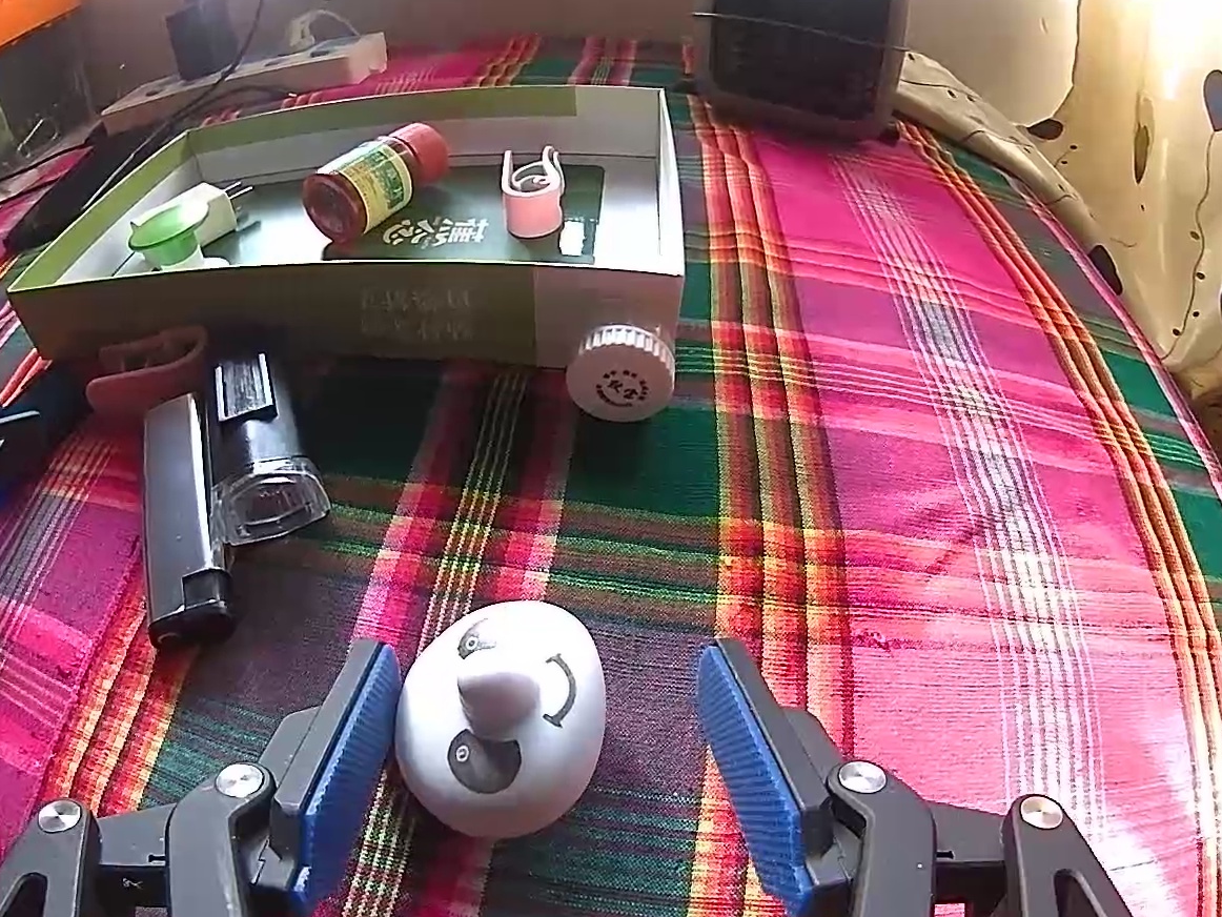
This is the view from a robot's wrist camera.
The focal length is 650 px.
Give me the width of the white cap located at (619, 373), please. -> 1.0 inches.
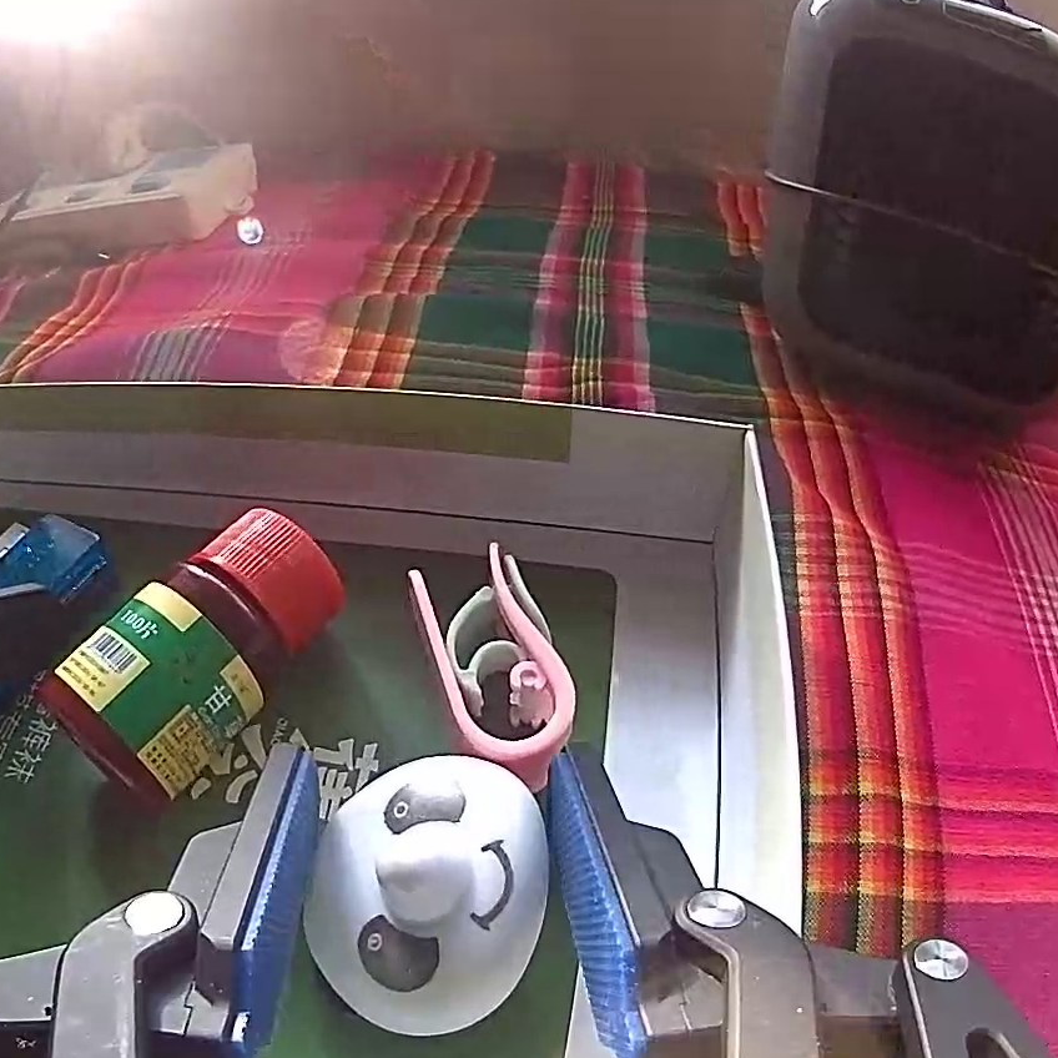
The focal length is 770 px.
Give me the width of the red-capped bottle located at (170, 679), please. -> 1.2 inches.
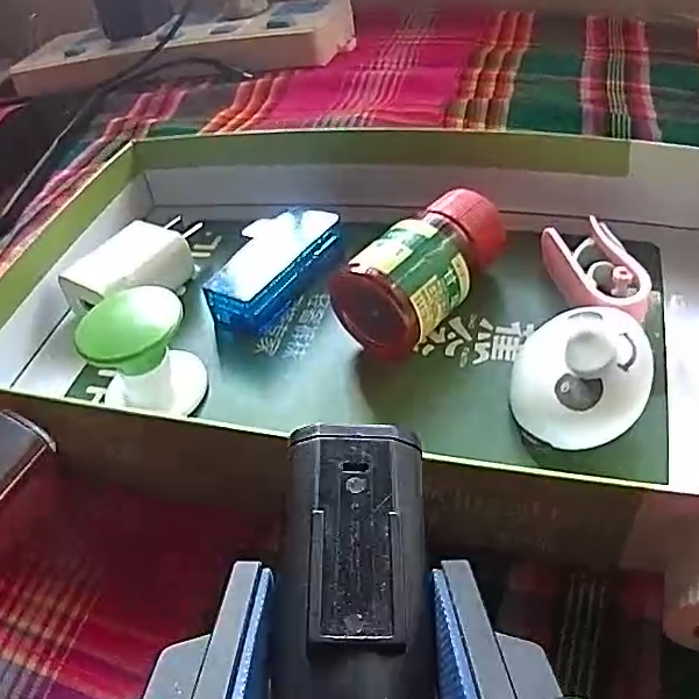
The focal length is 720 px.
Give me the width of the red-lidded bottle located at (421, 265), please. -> 1.2 inches.
